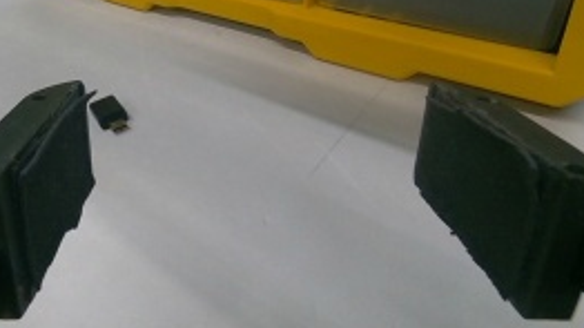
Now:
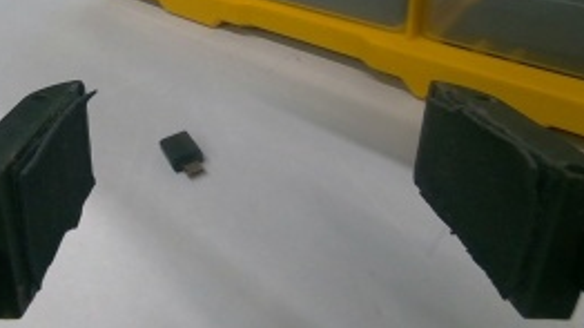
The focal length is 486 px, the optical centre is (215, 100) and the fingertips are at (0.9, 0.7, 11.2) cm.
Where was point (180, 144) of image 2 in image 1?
[106, 106]
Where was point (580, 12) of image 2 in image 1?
out of view
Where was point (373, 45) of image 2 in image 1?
[278, 15]
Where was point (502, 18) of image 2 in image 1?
out of view
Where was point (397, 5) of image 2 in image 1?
out of view
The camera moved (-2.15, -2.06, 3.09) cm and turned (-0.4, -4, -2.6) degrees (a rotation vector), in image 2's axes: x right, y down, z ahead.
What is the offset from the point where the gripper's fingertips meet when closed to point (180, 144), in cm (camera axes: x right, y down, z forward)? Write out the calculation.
In image 1: (106, 106)
Lens distortion: small
With the camera's turn undone = (106, 106) rotated by (0.4, 4, 2.6) degrees = (141, 98)
Parallax in y = 98 − 144 = -46 px
Pixels from centre = 98 − 100 = -2 px
Depth = (focal length × move down − pixels from centre × move ahead) ÷ parallax = (486 × (-2.06) − (-2) × 3.09) ÷ (-46) = (-1001.16 − (-6.18)) ÷ (-46) = -994.98 ÷ (-46) = 21.6 cm
Right of the camera = (x − centre x) × depth ÷ focal length = (180 − 215) × 21.6 ÷ 486 = -1.6 cm
Down from the camera = (y − centre y) × depth ÷ focal length = (144 − 100) × 21.6 ÷ 486 = 2.0 cm
Offset = (right, down, depth) − fingertips = (-1.6, 2.0, 21.6) − (0.9, 0.7, 11.2) = (-2.5, 1.3, 10.4) cm
Is that point where the fingertips would close? no
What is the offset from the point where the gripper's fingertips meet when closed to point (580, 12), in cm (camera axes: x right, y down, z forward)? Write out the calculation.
In image 1: out of view, so can't triangulate
Estimated depth ≈ 17.9 cm
Right of the camera ≈ 13.6 cm
Down from the camera ≈ -3.3 cm
Offset = (right, down, depth) − fingertips = (13.6, -3.3, 17.9) − (0.9, 0.7, 11.2) = (12.7, -4.0, 6.7) cm
Is that point where the fingertips would close? no
